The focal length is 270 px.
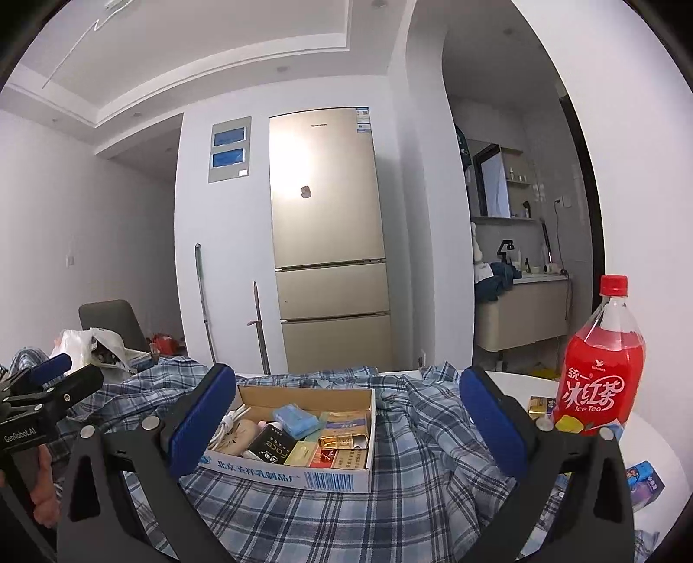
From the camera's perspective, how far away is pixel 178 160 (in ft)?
5.36

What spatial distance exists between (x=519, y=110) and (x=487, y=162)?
748 millimetres

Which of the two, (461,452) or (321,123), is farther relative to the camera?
(321,123)

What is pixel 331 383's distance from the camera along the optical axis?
19.24 inches

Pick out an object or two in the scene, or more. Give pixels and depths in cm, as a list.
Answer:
- white table (520, 381): 40.6 cm

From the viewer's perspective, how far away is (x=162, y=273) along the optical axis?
2.93 m

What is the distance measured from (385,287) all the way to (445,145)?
0.87 m

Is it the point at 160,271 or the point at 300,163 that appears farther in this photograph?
the point at 160,271

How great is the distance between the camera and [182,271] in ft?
5.63

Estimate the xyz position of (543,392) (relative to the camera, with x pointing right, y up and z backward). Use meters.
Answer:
(0.350, -0.183, -0.349)

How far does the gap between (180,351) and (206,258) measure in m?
1.70

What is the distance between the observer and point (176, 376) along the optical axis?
0.47 metres

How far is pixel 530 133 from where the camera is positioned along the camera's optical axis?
158.1cm

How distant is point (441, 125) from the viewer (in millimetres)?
1237

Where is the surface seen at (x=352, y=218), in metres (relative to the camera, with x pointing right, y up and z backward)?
(0.032, 0.326, -1.211)

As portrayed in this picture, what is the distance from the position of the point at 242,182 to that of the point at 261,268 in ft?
2.08

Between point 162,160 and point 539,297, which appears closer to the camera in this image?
point 539,297

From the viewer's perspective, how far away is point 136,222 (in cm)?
242.7
